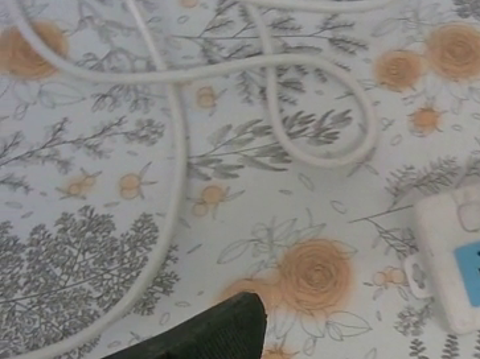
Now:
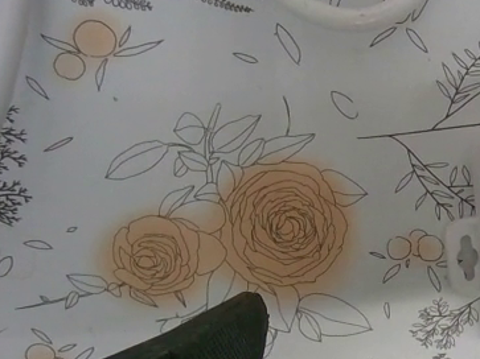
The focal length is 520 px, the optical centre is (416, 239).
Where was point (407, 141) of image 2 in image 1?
[375, 220]
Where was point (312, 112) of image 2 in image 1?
[322, 213]
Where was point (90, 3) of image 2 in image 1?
[210, 179]
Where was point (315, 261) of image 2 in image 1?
[333, 292]
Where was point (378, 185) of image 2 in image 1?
[363, 245]
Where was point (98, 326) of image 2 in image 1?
hidden
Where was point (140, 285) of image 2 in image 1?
hidden
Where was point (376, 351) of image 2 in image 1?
[376, 342]
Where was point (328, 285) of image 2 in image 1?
[342, 305]
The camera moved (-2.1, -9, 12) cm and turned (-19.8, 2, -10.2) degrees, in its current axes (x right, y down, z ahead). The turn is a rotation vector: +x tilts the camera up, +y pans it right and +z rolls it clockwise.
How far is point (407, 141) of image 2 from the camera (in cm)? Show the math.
Same point in image 1: (375, 220)
Lens distortion: small
Without the rotation = (375, 220) rotated by (19.8, -2, 10.2) degrees = (374, 21)
Shift in y = 21 - 141 = -120 px
Pixels from centre = 21 - 239 = -218 px
Depth = (focal length * move down - pixels from centre * move ahead) / shift = (520 * (-9) - (-218) * 12) / (-120) = (-4680 - (-2616)) / (-120) = -2064 / (-120) = 17.2 cm
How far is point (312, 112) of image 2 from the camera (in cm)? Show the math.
Same point in image 1: (322, 213)
Lens distortion: small
Without the rotation = (322, 213) rotated by (19.8, -2, 10.2) degrees = (318, 2)
Shift in y = 2 - 112 = -110 px
Pixels from centre = 2 - 239 = -237 px
Depth = (focal length * move down - pixels from centre * move ahead) / shift = (520 * (-9) - (-237) * 12) / (-110) = (-4680 - (-2844)) / (-110) = -1836 / (-110) = 16.7 cm
